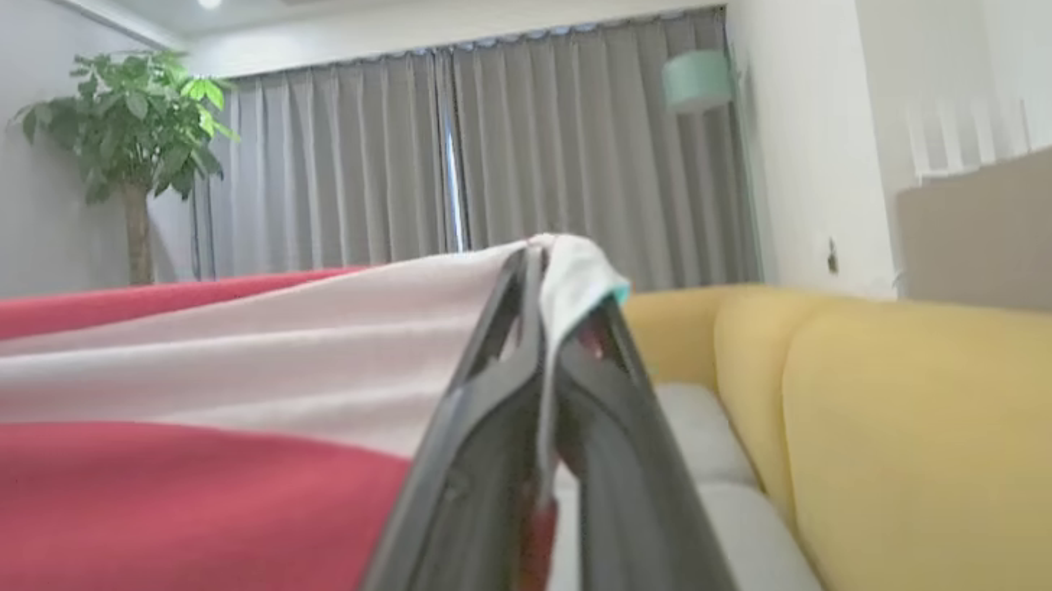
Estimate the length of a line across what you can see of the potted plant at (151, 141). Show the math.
Actual size ≈ 75.1 cm
Edges: (86, 190), (221, 91)
Size in the image = √((221 - 86)² + (190 - 91)²) = 167 px
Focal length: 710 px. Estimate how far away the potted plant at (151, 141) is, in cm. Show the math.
Distance = focal length · actual size / size in the image = 710 · 75.1 / 167 = 319.3 cm
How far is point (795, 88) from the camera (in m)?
2.30
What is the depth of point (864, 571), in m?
0.86
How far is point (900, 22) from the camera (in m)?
1.61
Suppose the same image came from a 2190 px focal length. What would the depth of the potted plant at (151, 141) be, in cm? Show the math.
Distance = focal length · actual size / size in the image = 2190 · 75.1 / 167 = 984.8 cm
